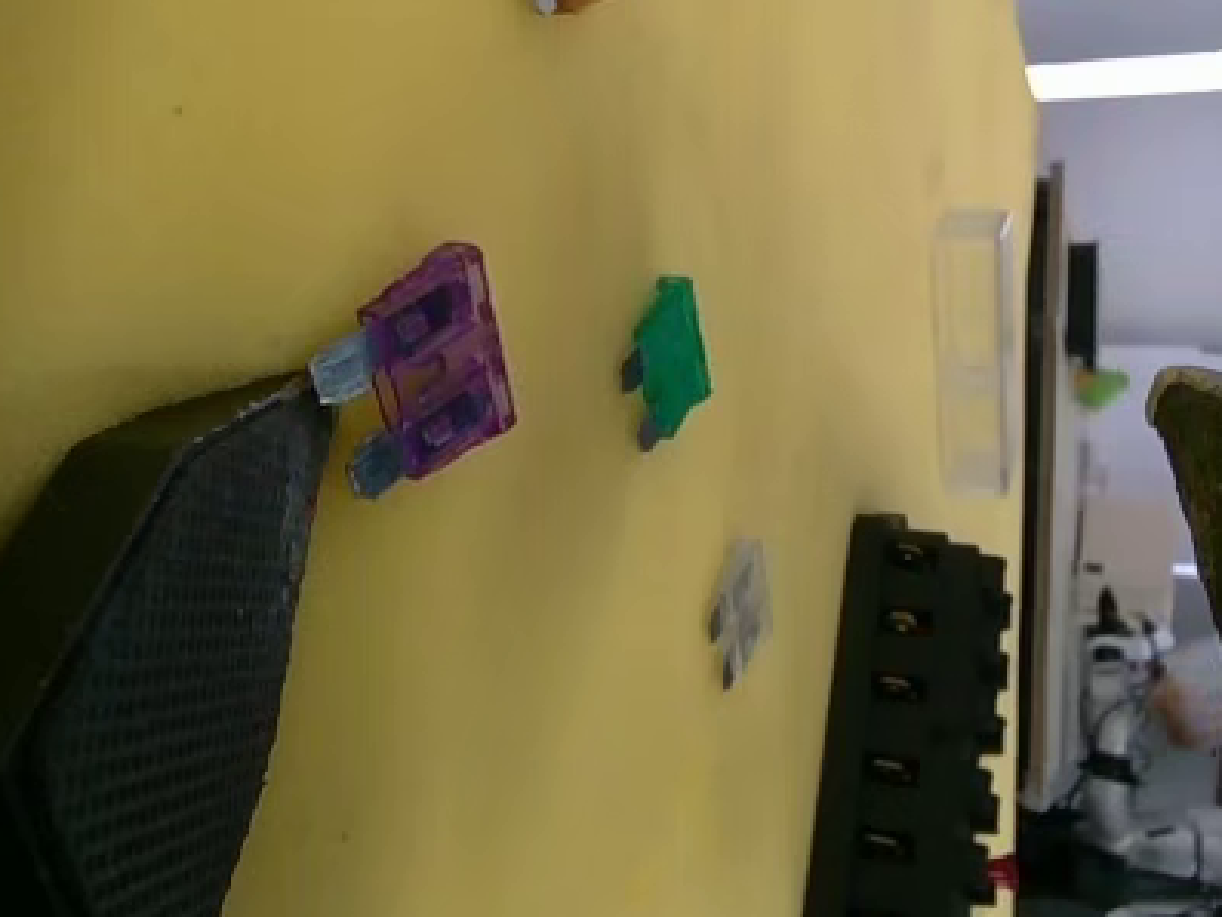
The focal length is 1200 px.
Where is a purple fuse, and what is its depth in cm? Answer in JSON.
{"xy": [435, 383], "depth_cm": 10.0}
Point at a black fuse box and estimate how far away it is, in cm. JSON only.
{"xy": [900, 773], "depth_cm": 24.0}
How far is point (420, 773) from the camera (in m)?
0.107
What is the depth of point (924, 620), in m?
0.258
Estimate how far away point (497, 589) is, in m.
0.120
